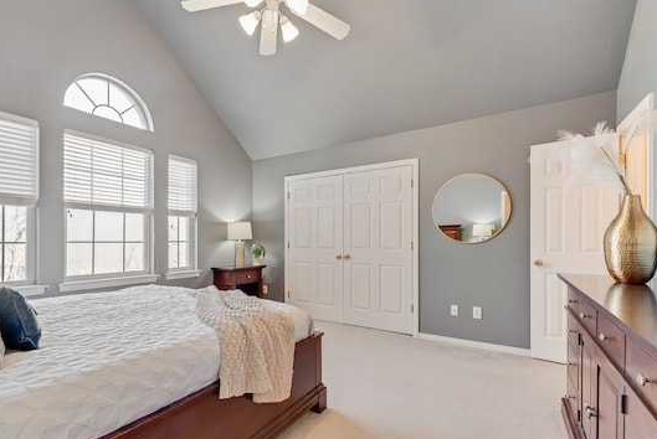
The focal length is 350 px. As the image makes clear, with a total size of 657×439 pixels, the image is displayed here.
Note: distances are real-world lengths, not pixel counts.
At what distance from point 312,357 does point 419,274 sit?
2145 millimetres

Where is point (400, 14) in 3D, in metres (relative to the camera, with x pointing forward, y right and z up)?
(3.16, 0.63, 1.80)

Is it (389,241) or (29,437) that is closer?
(29,437)

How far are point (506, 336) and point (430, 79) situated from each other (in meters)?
2.69

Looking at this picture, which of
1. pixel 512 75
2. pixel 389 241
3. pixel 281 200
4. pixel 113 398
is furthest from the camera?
pixel 281 200

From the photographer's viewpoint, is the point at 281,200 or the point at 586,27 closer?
the point at 586,27

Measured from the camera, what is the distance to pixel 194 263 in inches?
180

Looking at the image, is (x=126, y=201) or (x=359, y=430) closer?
(x=359, y=430)

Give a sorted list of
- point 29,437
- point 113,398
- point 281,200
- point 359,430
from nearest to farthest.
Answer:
point 29,437
point 113,398
point 359,430
point 281,200

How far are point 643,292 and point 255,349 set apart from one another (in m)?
1.75

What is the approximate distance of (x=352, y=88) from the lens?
13.0ft

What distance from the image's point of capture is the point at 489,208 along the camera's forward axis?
142 inches

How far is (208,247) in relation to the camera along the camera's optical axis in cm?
474

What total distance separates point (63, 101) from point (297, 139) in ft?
8.64

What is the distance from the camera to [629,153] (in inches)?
106

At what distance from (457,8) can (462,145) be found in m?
1.31

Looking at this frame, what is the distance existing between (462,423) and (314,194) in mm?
3344

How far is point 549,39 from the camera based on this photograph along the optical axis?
9.91 ft

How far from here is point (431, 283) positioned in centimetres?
393

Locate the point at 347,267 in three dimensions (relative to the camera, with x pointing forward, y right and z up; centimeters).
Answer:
(455, 24, -64)

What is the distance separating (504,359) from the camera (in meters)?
3.26

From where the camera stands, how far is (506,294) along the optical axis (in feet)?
11.5

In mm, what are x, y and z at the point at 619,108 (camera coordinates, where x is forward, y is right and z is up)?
(3095, 2463, 937)
